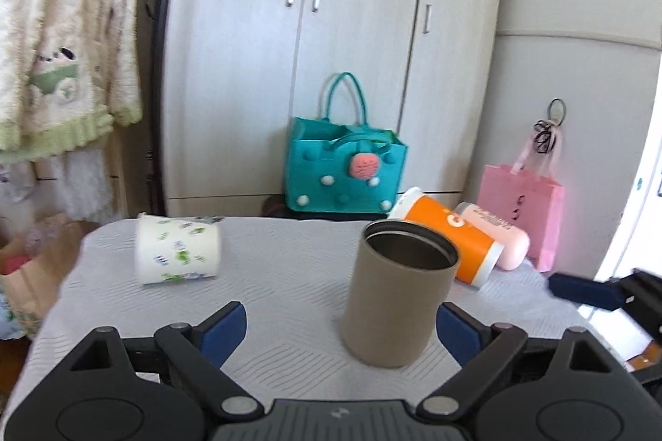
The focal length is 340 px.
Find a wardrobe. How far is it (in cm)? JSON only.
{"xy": [334, 35], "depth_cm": 84.4}
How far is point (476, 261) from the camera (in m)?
0.36
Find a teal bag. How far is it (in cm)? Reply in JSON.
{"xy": [345, 171], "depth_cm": 82.2}
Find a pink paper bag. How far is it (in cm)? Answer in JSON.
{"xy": [522, 210], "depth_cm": 91.0}
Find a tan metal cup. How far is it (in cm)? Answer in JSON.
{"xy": [398, 294], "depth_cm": 22.1}
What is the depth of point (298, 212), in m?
0.88
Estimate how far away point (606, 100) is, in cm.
64.4
